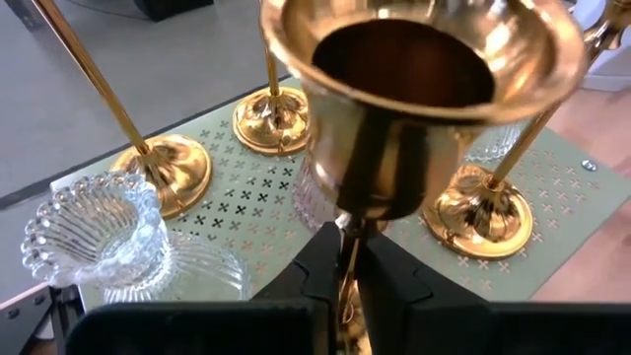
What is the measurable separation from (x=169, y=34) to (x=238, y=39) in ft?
1.47

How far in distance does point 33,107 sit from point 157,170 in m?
2.03

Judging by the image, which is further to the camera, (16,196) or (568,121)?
(16,196)

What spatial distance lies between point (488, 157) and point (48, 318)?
1.289ft

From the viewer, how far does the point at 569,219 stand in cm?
19.2

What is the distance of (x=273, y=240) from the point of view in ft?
0.62

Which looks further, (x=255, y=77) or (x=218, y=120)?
(x=255, y=77)

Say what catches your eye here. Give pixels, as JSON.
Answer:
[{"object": "gold candle holder", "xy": [414, 89]}]

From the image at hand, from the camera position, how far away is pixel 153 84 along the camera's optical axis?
1.73m

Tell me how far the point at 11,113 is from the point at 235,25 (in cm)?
129.1

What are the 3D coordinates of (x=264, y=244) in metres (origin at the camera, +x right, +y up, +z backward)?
(-0.031, -0.037, -0.186)

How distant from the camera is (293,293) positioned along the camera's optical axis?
0.06m

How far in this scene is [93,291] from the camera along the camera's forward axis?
16.9 centimetres

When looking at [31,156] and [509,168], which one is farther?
[31,156]

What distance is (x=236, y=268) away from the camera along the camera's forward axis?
0.18m

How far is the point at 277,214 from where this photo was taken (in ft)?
0.65

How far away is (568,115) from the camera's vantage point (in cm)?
45.0

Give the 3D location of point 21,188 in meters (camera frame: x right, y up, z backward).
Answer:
(-1.282, -0.035, -1.363)
